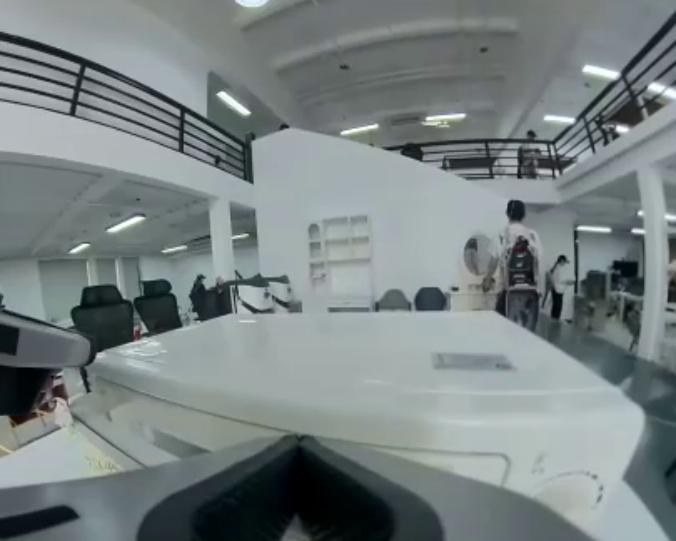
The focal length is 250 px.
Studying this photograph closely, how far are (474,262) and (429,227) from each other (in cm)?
79.8

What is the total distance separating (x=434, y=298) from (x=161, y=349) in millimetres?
3607

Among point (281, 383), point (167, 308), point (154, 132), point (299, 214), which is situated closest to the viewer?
point (281, 383)

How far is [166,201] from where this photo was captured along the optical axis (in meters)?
3.750

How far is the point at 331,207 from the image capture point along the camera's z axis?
3924mm

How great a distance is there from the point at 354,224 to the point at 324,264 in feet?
2.456

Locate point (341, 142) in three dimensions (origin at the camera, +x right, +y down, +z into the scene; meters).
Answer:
(0.090, -2.015, 3.917)

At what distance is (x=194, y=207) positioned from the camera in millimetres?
4330

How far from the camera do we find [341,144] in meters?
3.917

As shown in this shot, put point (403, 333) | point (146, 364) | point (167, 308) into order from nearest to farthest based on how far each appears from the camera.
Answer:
point (146, 364) → point (403, 333) → point (167, 308)

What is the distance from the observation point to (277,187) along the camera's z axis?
4160 mm

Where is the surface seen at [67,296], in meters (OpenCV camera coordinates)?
(-7.332, 0.357, 4.592)

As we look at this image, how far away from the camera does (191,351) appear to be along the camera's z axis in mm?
199

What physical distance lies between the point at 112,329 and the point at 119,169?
171.3 cm

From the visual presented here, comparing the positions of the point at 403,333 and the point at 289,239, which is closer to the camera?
the point at 403,333

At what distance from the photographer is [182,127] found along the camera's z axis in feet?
10.039

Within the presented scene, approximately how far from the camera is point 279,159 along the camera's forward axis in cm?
417.1

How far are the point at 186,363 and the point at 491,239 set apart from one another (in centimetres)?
404.6

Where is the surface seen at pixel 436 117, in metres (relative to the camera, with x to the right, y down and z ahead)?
(2.942, -4.507, 7.024)

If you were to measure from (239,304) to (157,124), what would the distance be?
2.735m

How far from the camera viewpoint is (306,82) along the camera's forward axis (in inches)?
232.59

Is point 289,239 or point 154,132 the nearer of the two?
point 154,132

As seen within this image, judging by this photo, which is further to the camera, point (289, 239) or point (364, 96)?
point (364, 96)
